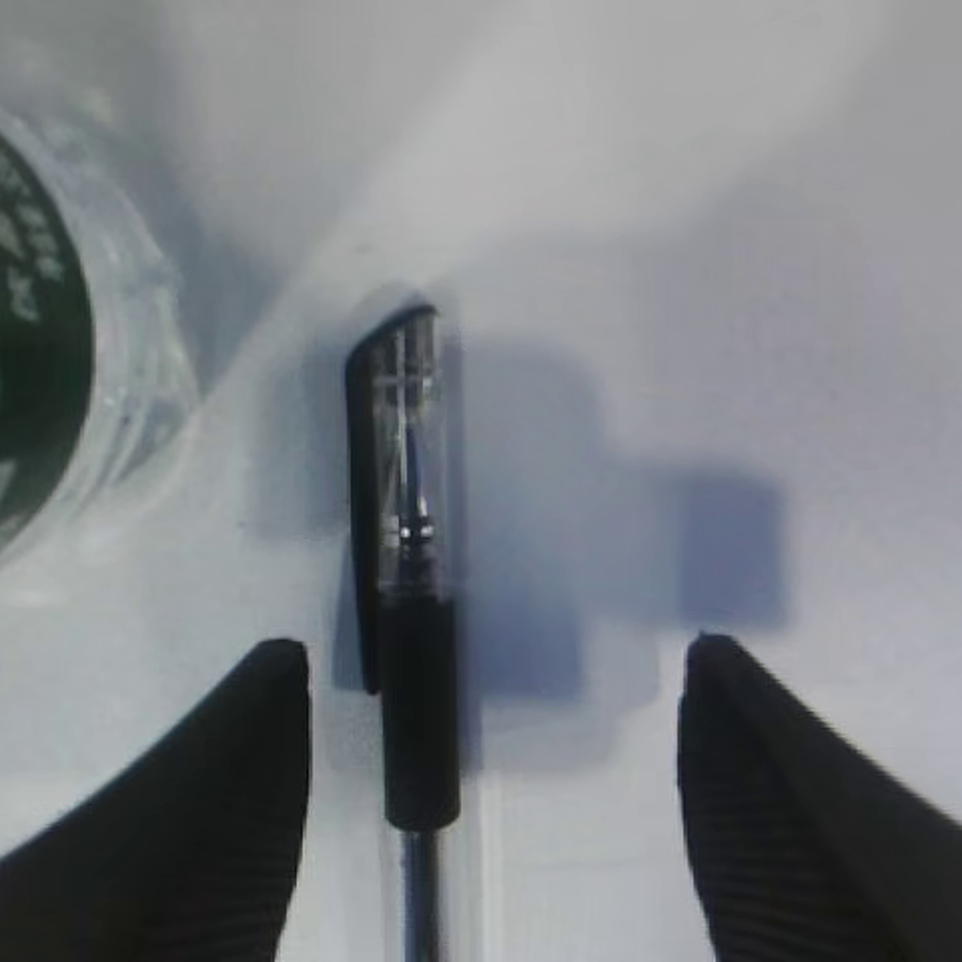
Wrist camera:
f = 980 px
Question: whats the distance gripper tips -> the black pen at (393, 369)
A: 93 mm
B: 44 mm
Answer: B

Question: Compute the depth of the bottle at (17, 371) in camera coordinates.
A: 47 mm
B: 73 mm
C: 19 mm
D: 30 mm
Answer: B

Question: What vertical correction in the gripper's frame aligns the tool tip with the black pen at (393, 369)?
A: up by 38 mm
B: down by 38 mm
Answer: A

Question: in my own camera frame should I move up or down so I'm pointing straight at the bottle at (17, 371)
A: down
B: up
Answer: B

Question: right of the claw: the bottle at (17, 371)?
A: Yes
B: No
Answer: B

